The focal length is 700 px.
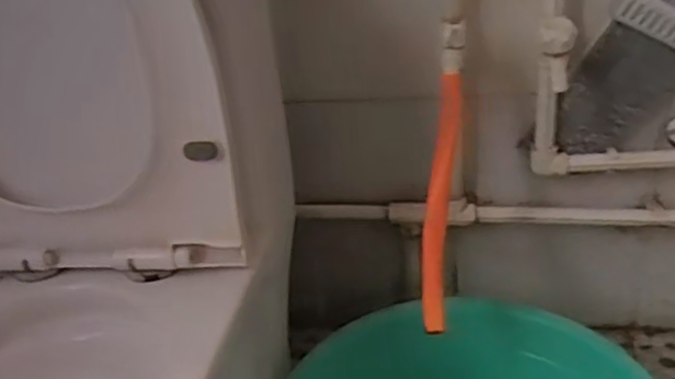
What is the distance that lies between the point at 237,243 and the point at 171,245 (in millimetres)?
69

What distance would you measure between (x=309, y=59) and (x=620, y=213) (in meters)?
0.487

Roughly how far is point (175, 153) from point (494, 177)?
500 mm

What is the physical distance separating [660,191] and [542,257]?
0.660 ft

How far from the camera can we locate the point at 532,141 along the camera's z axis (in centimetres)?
96.5

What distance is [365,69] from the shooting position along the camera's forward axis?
2.906ft

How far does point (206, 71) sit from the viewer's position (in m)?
0.671

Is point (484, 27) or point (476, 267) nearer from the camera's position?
point (484, 27)

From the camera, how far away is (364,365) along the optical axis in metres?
0.947

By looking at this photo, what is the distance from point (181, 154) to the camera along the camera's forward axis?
684 mm

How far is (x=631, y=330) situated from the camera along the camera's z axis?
110.0 cm

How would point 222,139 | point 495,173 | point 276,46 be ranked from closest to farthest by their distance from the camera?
point 222,139
point 276,46
point 495,173

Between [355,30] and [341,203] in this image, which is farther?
[341,203]

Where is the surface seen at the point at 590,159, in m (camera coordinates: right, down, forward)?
(0.340, -0.041, 0.941)

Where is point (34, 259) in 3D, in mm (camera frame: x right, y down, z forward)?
(-329, 76, 758)

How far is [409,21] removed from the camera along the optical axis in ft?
2.847

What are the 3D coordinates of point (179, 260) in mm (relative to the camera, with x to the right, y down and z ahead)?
(-166, 74, 731)

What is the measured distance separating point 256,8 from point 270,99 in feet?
0.346

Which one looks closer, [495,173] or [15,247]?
[15,247]

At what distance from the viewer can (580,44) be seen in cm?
88.3

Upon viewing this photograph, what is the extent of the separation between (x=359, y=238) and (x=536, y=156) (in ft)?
0.983

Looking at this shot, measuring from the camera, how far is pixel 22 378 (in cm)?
74.5

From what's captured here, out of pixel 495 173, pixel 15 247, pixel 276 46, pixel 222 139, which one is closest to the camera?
pixel 222 139
